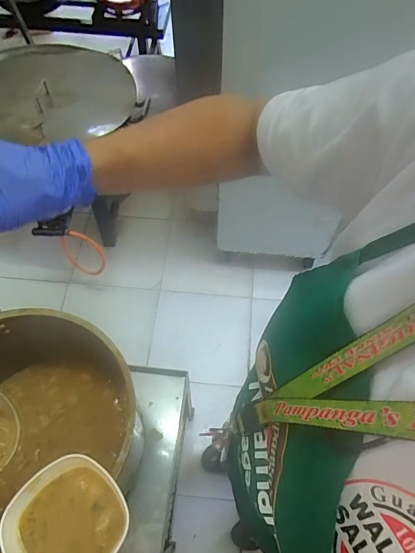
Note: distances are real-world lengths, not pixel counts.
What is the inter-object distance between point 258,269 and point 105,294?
695 millimetres

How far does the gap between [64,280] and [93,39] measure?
1.363m

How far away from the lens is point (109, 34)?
220.9 cm

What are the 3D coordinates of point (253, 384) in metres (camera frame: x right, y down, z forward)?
(0.046, 0.112, 0.365)

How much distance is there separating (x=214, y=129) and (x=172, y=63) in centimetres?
221.2

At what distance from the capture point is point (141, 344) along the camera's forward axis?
4.800 feet

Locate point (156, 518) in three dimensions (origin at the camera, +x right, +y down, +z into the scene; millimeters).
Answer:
(-116, 561, 798)

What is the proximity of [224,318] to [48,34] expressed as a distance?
1.935 meters

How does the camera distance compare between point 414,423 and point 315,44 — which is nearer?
point 414,423

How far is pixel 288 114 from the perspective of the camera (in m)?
0.340

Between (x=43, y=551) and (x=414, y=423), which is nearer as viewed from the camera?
(x=414, y=423)

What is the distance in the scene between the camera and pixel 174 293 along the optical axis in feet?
5.325

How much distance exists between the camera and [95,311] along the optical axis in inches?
60.54

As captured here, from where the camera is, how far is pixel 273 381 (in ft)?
0.974

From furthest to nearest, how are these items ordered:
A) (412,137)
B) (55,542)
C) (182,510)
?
1. (182,510)
2. (55,542)
3. (412,137)

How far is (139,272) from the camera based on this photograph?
1.715 meters

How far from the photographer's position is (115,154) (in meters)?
0.325

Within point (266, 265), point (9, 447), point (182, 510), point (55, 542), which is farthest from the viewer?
point (266, 265)

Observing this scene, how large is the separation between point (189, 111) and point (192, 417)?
1.130 meters

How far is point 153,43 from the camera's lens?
2316 mm

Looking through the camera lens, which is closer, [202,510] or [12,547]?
[12,547]

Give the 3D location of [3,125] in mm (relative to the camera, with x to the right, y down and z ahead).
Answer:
(-708, -505, 1410)

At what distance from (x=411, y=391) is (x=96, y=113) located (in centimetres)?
142.7
